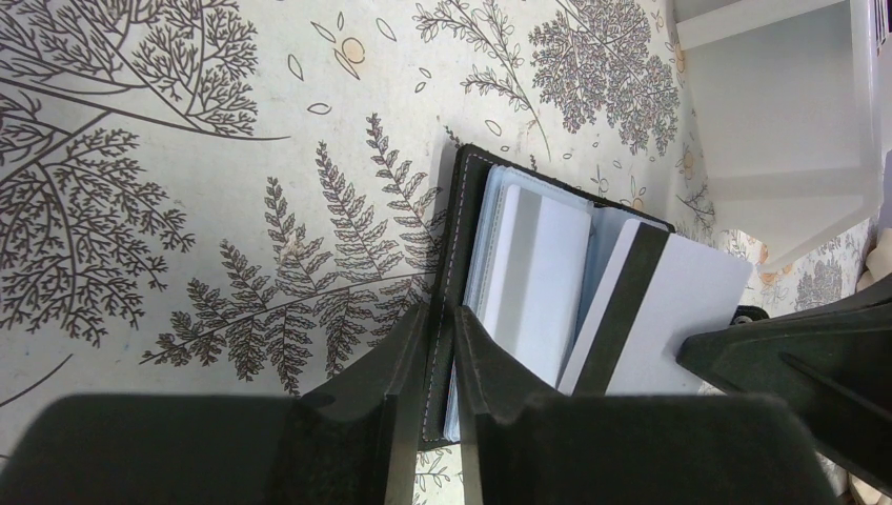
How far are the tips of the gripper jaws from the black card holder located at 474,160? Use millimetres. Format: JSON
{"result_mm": 53}
